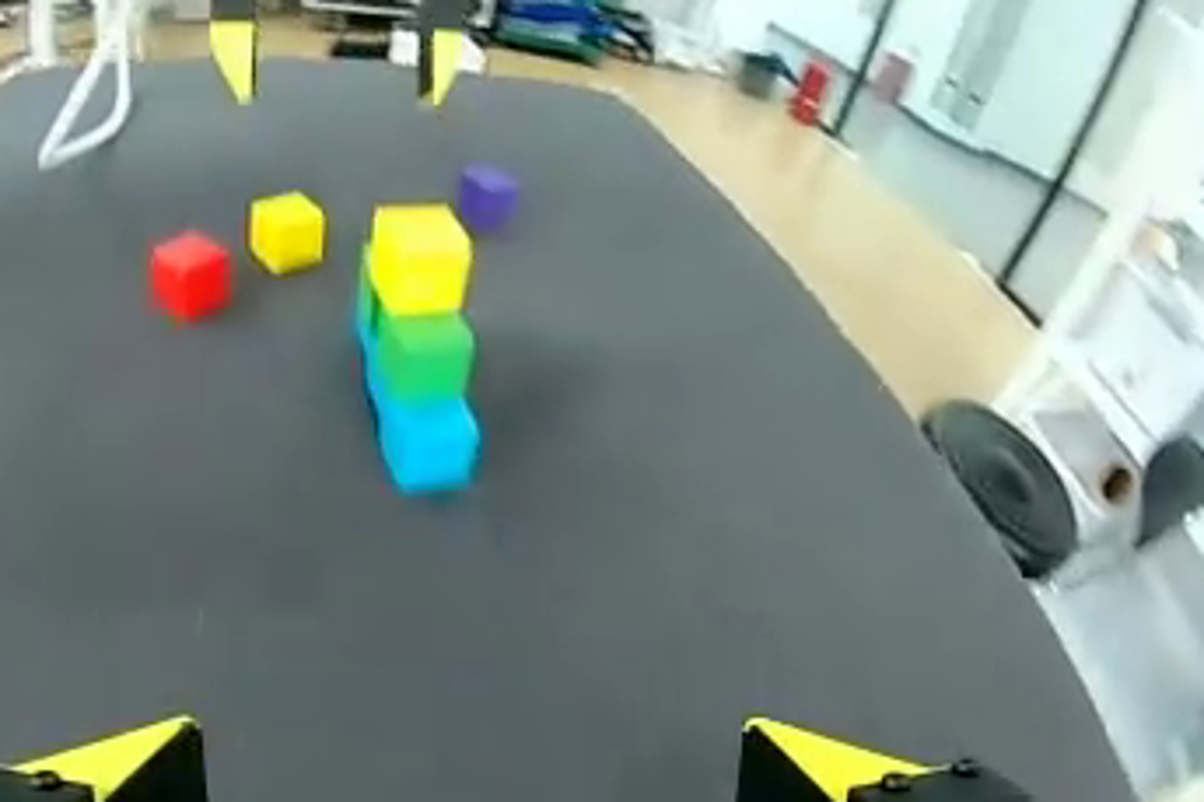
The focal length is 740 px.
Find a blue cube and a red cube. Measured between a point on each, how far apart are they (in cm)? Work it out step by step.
Blue cube: at (432, 443), depth: about 28.9 cm
Red cube: at (190, 271), depth: about 33.1 cm
Difference across the image: about 15.1 cm
Depth difference = 33.1 - 28.9 = 4.2 cm
Straight-line distance = sqrt(difference across the image^2 + depth difference^2) = sqrt(15.1^2 + 4.2^2) = 15.7 cm
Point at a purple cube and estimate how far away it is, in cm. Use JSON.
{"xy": [488, 190], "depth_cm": 45.0}
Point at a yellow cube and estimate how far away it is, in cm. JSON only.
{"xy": [418, 253], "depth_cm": 26.9}
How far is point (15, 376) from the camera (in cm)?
29.6
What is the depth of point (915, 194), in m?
3.491
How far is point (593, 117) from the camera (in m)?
0.687
